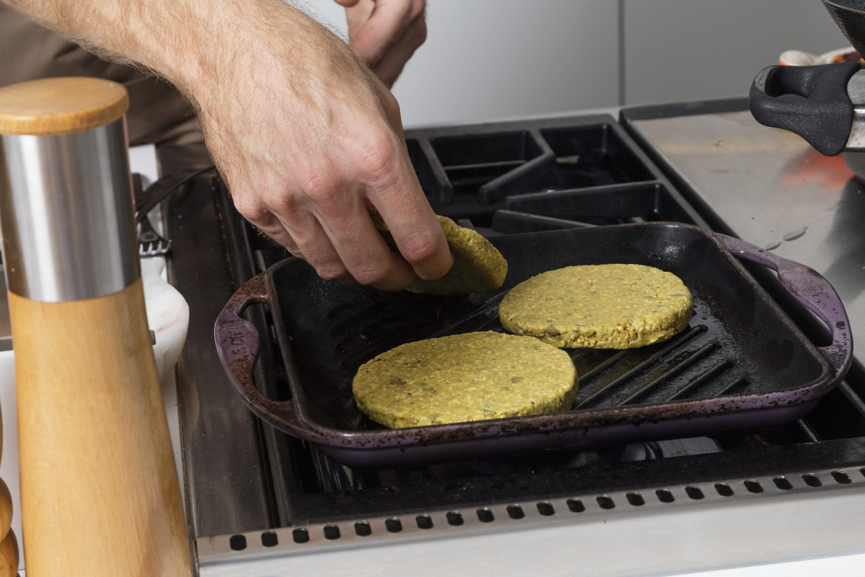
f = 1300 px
Give an estimate of the overall length of the grill pan at pixel (613, 386).
From one end to the other, the grill pan at pixel (613, 386) is roughly 31.1 cm.

In the actual world, the grill pan at pixel (613, 386) is how far from the yellow patty at pixel (464, 380)?
As the crow flies, the grill pan at pixel (613, 386) to the yellow patty at pixel (464, 380) is 7.6 cm.

Give me the depth of the pan handle at pixel (246, 354).
Relative to the camera, the pan handle at pixel (246, 354) sits at a depth of 60.1 cm.

